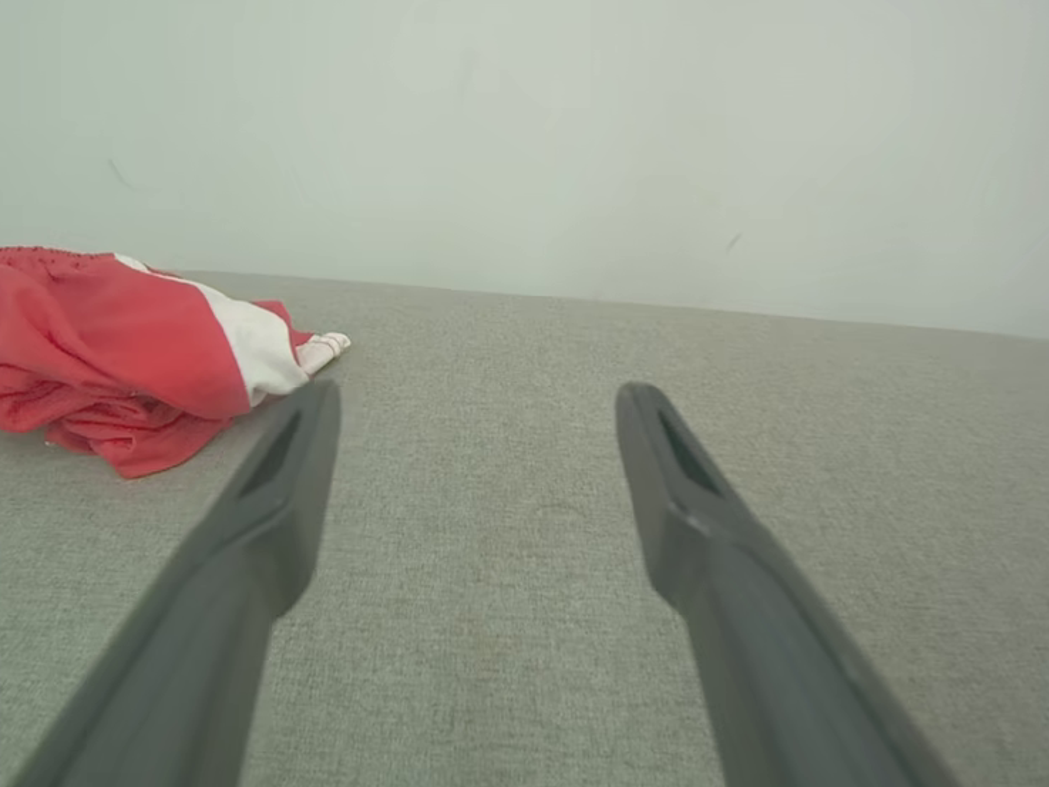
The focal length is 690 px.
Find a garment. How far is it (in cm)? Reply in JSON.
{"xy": [74, 343], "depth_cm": 27.8}
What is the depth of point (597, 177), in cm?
63.7
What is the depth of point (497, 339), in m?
0.416
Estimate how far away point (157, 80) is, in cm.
61.4
